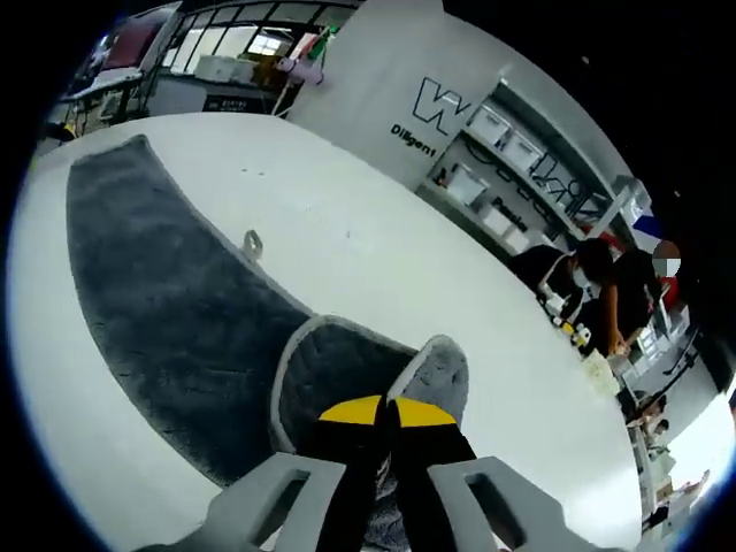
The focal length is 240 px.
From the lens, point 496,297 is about 55 cm away.
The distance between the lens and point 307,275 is 25 cm.
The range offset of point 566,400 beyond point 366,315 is 13 cm.
